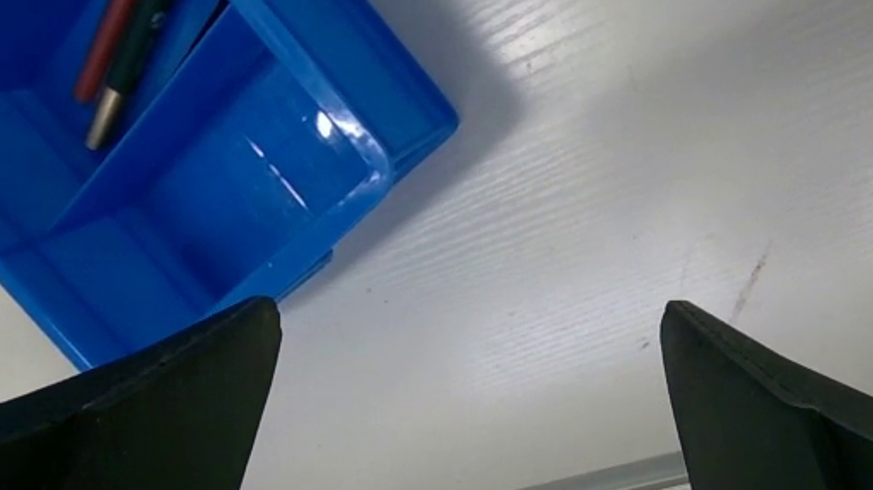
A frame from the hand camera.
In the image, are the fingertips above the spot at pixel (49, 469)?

yes

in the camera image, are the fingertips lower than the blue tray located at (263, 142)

yes

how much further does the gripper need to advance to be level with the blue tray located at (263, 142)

16.2 cm

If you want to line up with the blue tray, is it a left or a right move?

left

